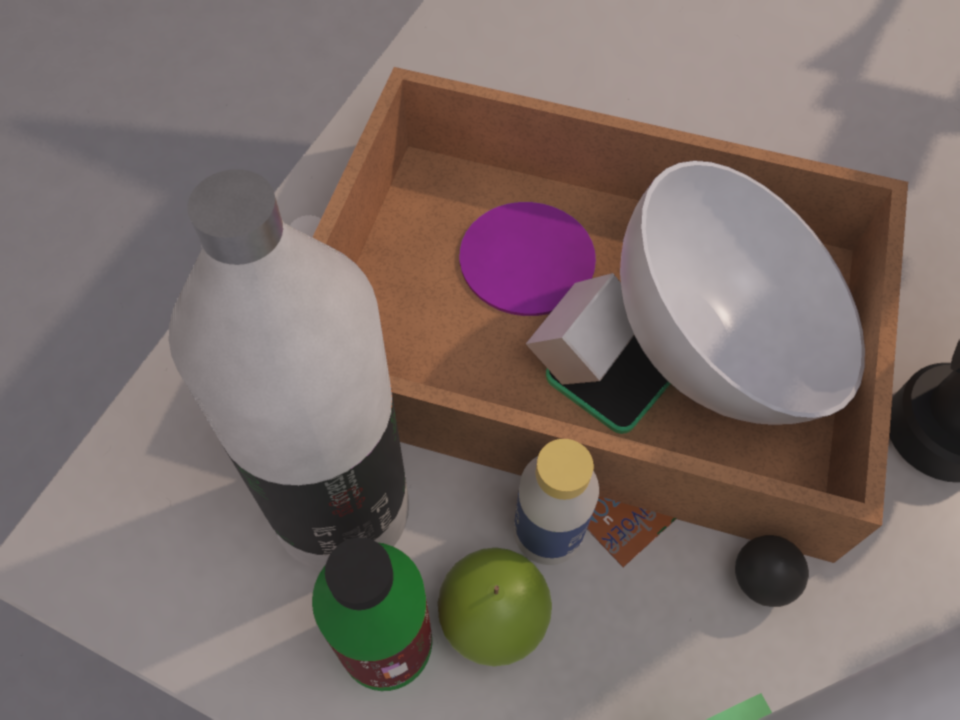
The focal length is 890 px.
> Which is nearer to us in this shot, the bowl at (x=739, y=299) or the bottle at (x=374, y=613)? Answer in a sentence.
The bottle is closest.
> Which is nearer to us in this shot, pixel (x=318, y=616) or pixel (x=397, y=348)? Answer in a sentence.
Pixel (x=318, y=616) is closest.
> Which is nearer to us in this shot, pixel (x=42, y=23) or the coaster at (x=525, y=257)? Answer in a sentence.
The coaster at (x=525, y=257) is closest.
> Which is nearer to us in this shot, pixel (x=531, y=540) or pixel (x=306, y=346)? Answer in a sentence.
Pixel (x=306, y=346) is closest.
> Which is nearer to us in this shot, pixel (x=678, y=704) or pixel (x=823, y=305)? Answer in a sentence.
Pixel (x=678, y=704) is closest.
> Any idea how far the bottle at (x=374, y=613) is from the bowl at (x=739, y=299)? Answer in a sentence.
It comes to 36.1 centimetres.
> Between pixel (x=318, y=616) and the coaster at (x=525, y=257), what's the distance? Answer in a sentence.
It comes to 33.1 centimetres.
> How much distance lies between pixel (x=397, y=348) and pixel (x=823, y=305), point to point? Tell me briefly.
Roughly 29.8 centimetres in a straight line.
